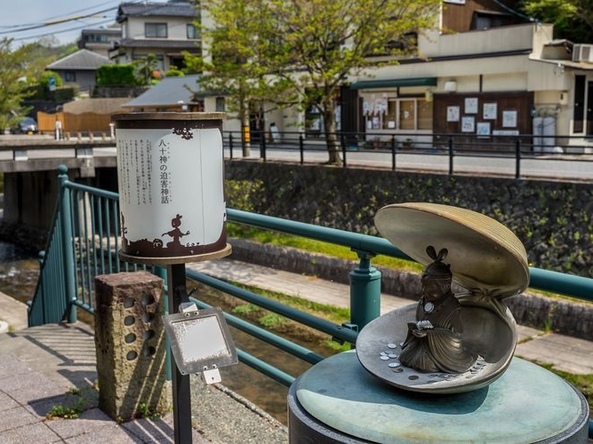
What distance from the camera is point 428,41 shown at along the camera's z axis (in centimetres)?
2653

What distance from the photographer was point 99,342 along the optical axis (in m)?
4.38

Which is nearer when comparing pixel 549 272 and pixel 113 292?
pixel 549 272

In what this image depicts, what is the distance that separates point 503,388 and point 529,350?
1057cm

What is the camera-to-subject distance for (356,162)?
858 inches

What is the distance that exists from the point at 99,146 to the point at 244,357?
949 inches

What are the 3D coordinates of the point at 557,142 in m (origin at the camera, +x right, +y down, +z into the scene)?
(8.46, -2.57, 22.19)

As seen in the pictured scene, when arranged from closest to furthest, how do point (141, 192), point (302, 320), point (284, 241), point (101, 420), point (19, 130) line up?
1. point (141, 192)
2. point (302, 320)
3. point (101, 420)
4. point (284, 241)
5. point (19, 130)

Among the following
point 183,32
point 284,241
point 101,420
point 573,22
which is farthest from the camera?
point 183,32

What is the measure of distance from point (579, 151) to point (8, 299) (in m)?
17.5

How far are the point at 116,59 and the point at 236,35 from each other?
1973 inches

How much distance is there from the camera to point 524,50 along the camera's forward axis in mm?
23284

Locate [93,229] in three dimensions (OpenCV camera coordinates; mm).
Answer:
(-1777, 66, 6080)

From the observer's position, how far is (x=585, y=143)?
76.8ft

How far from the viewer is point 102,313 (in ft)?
14.0

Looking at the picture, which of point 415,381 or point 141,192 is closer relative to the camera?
point 415,381

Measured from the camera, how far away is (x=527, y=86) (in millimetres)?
23205

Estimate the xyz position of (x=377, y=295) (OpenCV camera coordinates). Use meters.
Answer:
(0.38, 0.35, 3.25)

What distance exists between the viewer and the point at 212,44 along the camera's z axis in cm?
2133

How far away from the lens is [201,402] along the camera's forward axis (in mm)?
4542

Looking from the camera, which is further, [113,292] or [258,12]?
[258,12]

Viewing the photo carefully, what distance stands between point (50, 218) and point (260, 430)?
22766mm

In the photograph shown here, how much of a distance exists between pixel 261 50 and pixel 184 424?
57.8 feet
